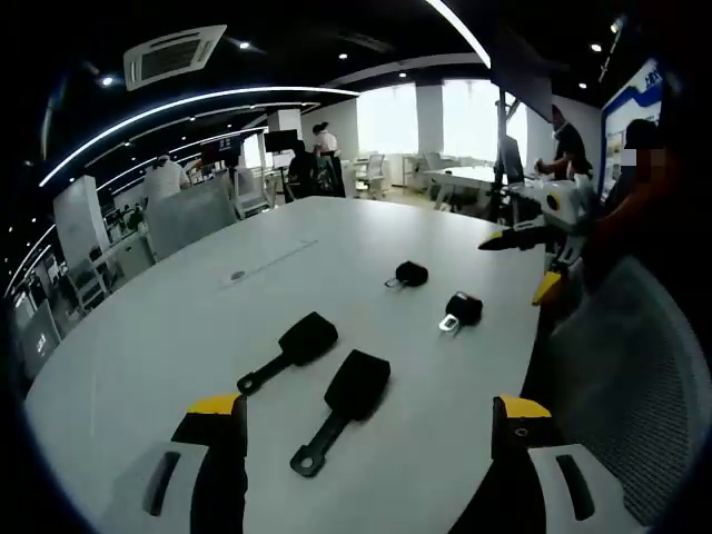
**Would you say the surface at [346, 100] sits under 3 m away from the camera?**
No

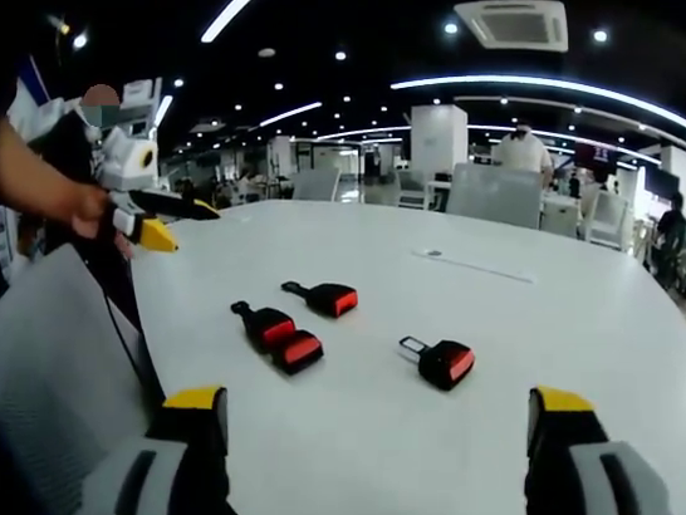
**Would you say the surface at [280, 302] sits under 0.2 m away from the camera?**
No

